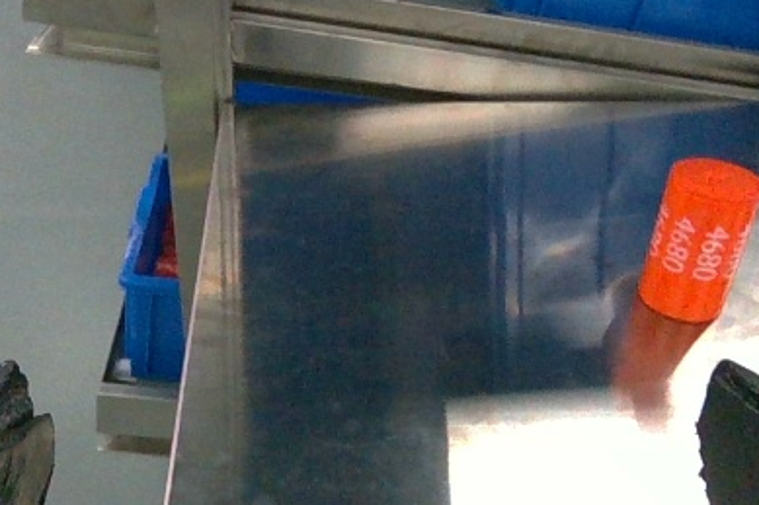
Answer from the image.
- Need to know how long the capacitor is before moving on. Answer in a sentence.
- In the real world, the longest dimension of the capacitor is about 9.6 cm.
